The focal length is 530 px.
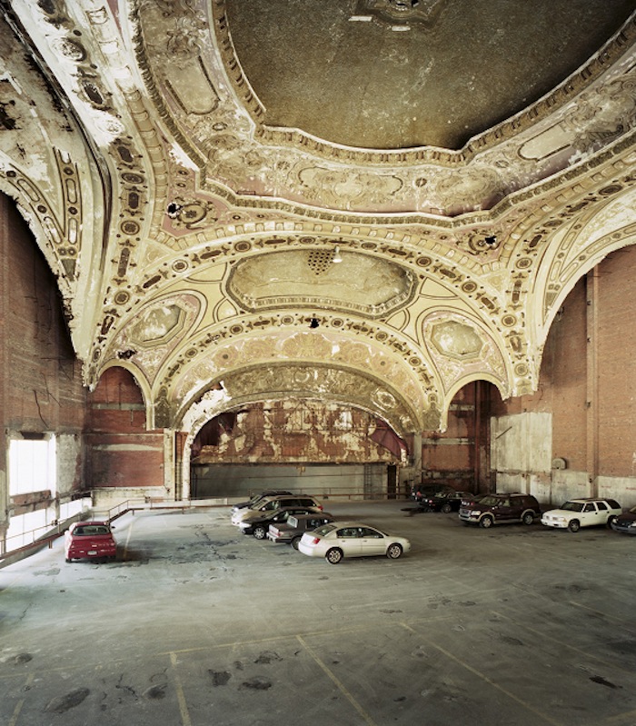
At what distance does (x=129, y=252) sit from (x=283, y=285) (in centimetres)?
715

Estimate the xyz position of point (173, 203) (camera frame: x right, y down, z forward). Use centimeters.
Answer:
(-396, -440, 1466)

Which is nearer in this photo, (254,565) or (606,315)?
(254,565)

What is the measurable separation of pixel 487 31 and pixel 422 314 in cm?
1320

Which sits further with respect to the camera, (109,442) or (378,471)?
(378,471)

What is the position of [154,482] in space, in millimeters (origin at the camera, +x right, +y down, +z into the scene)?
(-7649, 5552, 24859)

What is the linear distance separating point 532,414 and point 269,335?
42.1ft

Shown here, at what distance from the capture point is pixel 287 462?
92.3ft

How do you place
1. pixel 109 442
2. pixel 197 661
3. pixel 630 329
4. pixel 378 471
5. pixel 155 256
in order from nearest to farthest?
1. pixel 197 661
2. pixel 155 256
3. pixel 630 329
4. pixel 109 442
5. pixel 378 471

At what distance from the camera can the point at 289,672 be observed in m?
7.43

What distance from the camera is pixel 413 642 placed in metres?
8.46

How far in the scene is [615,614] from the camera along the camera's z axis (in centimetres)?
991

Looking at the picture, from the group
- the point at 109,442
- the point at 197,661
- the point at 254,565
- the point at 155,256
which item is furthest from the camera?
the point at 109,442

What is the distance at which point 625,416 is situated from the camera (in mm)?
19953

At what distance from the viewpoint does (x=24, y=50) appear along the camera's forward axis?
9.95 meters

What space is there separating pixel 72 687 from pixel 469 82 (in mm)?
12933

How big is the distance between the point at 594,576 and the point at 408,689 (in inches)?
304

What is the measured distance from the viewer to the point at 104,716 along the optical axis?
20.6 ft

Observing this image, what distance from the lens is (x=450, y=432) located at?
29141mm

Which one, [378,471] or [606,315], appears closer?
[606,315]

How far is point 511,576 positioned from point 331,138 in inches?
449

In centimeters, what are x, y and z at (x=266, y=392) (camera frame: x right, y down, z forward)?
(-253, 147, 2622)

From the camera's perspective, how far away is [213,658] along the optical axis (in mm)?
7836
